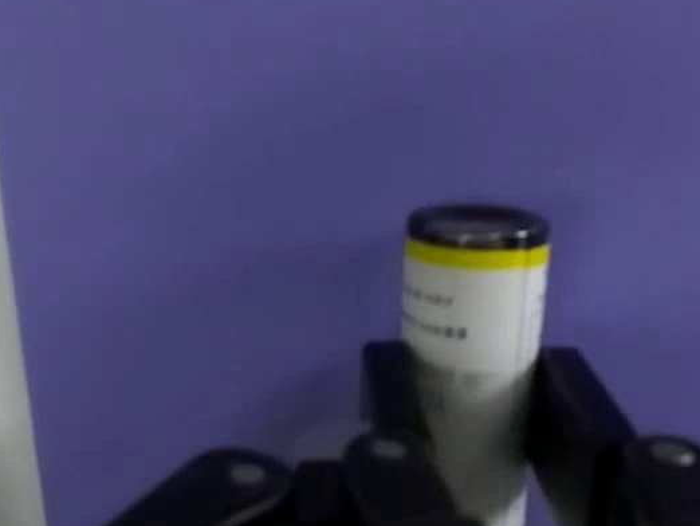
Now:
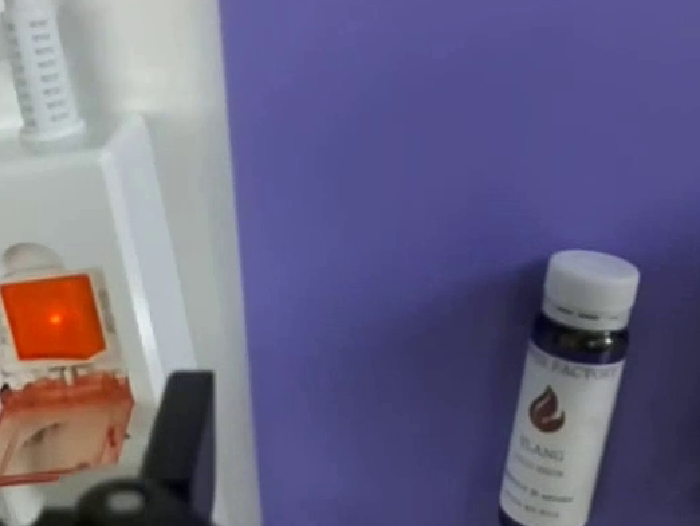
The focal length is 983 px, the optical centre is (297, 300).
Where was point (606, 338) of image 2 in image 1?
out of view
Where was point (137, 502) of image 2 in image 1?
on the gripper
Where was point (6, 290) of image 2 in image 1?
out of view
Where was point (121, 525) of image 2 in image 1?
on the gripper
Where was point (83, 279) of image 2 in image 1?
out of view
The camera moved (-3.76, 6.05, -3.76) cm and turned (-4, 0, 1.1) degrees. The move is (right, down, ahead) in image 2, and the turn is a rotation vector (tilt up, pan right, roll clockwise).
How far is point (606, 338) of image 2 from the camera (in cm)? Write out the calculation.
Same point in image 1: out of view, so can't triangulate
Estimated depth: about 24.4 cm
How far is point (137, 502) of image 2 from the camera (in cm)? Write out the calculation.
Same point in image 1: it moves with the camera, so can't triangulate
Estimated depth: about 11.5 cm
